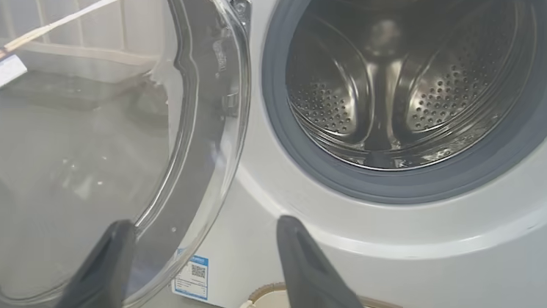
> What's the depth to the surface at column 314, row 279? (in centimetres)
Approx. 8.7 cm.
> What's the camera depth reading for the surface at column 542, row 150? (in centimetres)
Approx. 43.2 cm.
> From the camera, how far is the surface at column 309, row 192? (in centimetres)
Approx. 50.4 cm.
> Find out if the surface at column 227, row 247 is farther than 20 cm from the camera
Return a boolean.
True
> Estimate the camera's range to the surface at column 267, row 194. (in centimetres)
Approx. 51.2 cm.
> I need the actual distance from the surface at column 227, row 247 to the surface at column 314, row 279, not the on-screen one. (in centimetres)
Approx. 48.2 cm.
